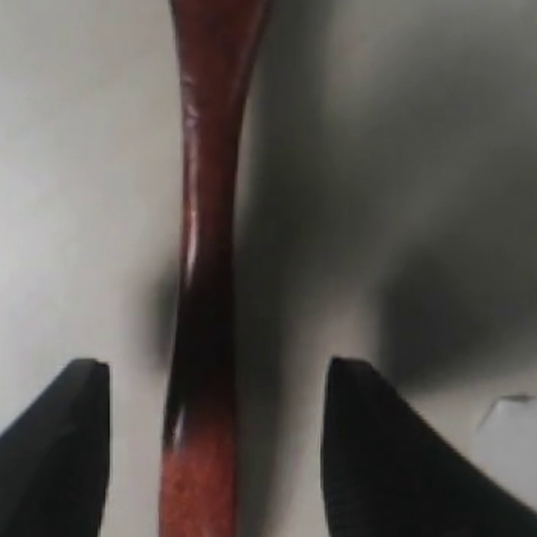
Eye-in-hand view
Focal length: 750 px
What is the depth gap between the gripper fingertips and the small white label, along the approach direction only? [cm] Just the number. 0.9
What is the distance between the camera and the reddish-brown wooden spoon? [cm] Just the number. 10.9
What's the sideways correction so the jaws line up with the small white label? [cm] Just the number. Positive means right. 5.6
